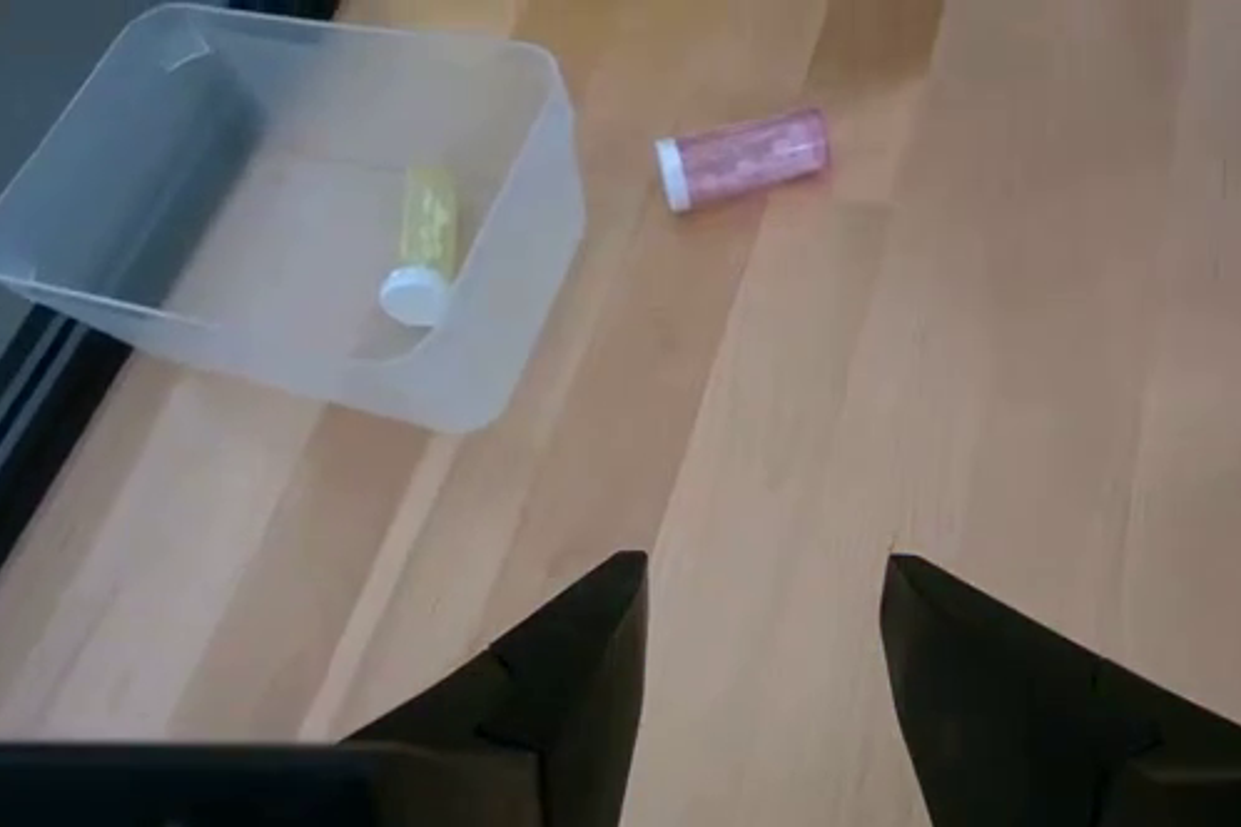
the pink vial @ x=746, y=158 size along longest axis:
6.2 centimeters
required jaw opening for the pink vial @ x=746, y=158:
2.4 centimeters
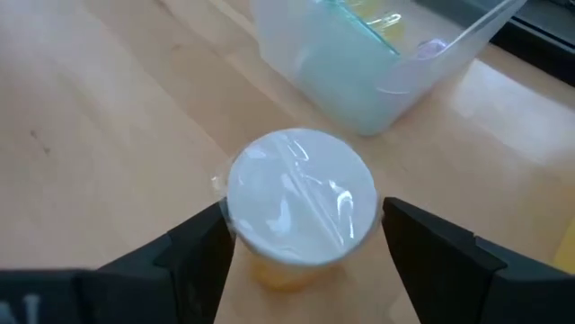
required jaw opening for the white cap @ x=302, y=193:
4.7 centimeters
